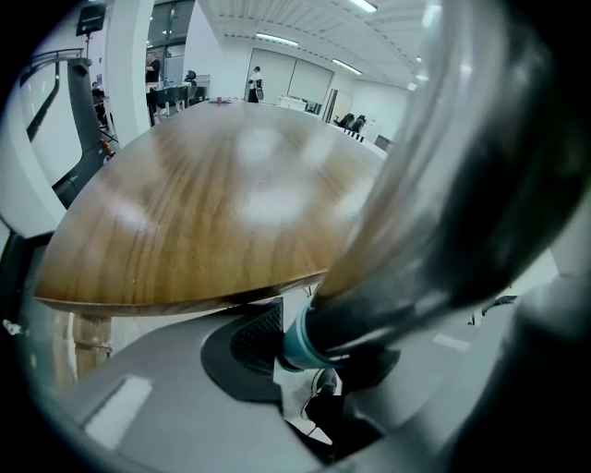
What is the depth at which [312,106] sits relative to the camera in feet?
16.34
